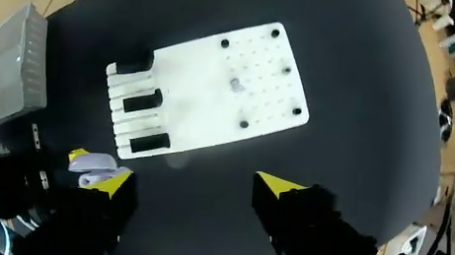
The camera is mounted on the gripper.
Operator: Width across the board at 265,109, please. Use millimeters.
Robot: ~158 millimeters
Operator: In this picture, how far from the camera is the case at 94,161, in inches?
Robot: ~5.9 inches
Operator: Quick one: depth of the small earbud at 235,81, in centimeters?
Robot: ~26.8 centimeters
